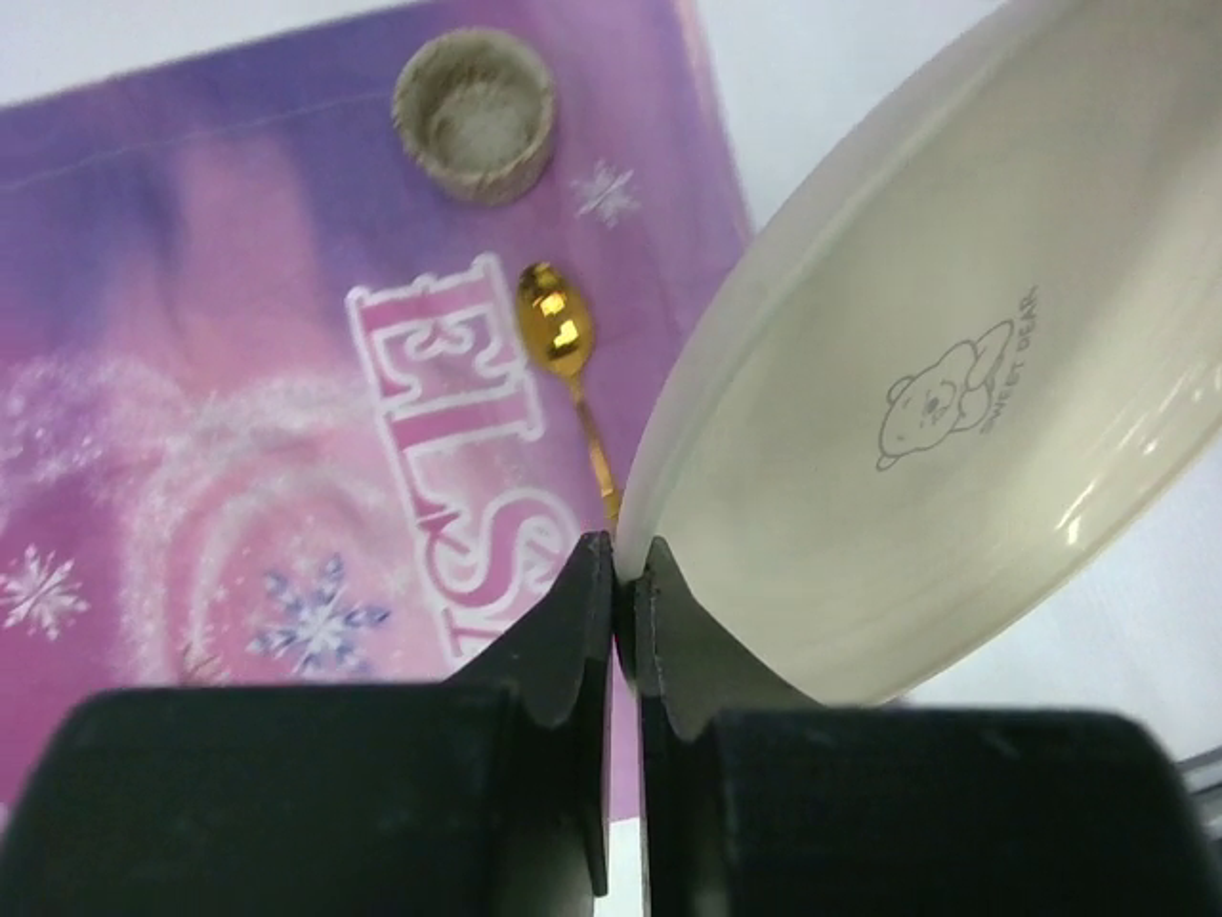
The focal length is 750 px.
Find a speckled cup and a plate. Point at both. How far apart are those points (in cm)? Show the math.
Speckled cup: pixel (472, 113), depth ≈ 37.0 cm
Plate: pixel (951, 371), depth ≈ 16.9 cm
Gap in the image plane ≈ 21.3 cm
Depth gap = 37.0 - 16.9 = 20.1 cm
Distance = √(gap in the image plane² + depth gap²) = √(21.3² + 20.1²) = 29.3 cm
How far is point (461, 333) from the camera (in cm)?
36.3
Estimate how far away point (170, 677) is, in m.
0.35
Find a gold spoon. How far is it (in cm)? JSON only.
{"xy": [554, 314], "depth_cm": 34.7}
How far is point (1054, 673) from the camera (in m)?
0.36
